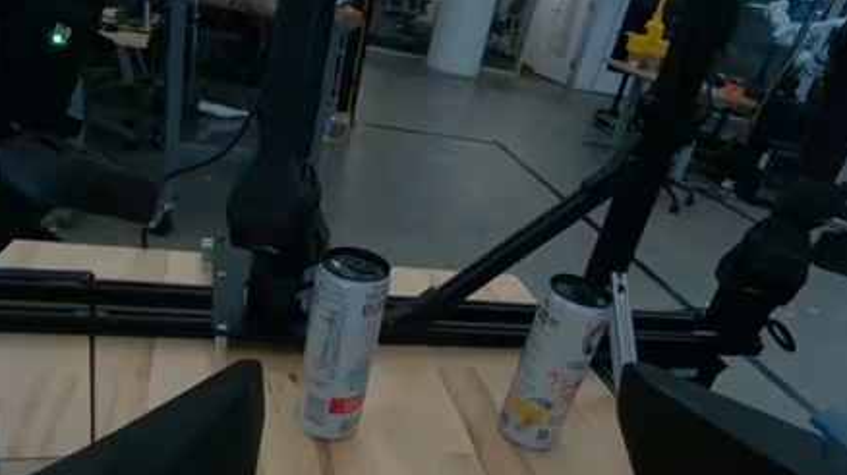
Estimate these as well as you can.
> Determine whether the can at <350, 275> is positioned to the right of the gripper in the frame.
no
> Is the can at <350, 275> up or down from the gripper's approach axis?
down
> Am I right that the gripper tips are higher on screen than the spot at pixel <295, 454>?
yes
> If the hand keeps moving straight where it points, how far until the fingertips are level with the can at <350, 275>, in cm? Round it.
34 cm
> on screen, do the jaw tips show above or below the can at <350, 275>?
below
